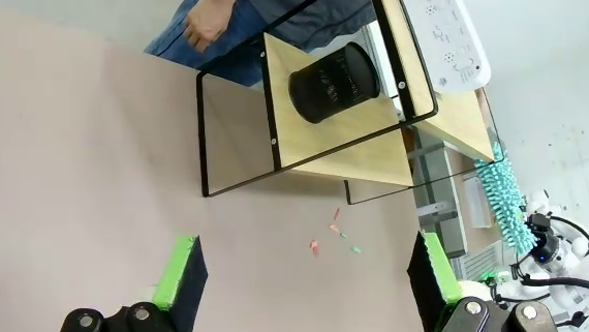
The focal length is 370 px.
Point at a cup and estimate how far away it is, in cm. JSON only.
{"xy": [333, 82], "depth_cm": 47.4}
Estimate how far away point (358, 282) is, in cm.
76.5
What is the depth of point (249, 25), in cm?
73.7
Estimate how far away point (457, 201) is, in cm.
178.4
